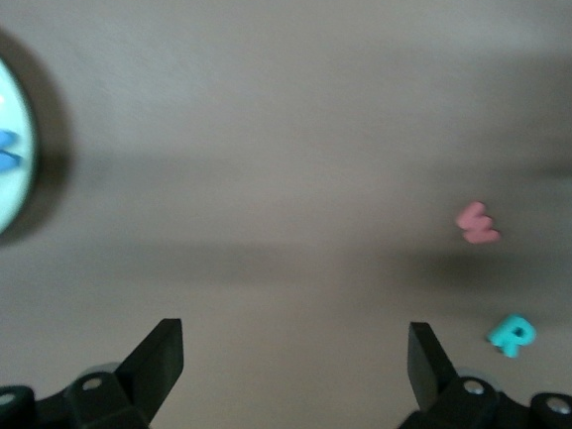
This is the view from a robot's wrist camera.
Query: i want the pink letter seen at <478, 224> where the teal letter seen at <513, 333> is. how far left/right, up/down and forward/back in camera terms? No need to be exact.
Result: Right 0.04m, down 0.10m, forward 0.01m.
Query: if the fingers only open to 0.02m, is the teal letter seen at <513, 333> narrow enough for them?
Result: No.
